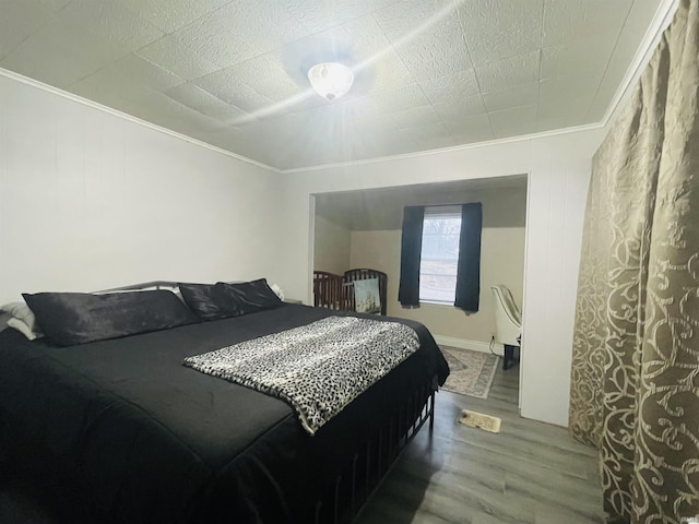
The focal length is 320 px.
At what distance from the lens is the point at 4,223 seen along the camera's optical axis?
194 cm

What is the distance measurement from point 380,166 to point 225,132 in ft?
5.02

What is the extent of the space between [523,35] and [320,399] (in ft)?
6.09

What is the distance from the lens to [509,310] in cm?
369

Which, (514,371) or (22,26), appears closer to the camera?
(22,26)

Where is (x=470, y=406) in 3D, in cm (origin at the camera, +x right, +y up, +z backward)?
(106, -127, -277)

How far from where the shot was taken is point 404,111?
2.26 m

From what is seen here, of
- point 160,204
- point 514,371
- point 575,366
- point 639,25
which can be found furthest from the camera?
point 514,371

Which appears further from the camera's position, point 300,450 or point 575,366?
point 575,366

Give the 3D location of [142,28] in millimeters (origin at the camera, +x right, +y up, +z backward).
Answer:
(-984, 1109, -1506)

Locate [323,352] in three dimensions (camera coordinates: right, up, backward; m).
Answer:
(-0.14, -0.48, -1.67)

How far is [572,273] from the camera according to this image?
2.49 metres

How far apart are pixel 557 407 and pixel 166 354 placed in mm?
2850

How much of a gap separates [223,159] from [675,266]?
11.3ft

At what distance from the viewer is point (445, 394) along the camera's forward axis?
3.01m

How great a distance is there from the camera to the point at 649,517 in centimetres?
104

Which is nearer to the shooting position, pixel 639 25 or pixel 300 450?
pixel 300 450

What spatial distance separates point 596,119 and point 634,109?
970 mm

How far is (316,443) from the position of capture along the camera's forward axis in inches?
47.6

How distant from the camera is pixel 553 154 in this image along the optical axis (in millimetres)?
2551

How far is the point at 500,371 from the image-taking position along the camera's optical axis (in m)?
3.63

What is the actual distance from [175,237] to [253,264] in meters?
0.96

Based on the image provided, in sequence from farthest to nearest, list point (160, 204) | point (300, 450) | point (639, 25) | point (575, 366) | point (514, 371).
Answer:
1. point (514, 371)
2. point (160, 204)
3. point (575, 366)
4. point (639, 25)
5. point (300, 450)
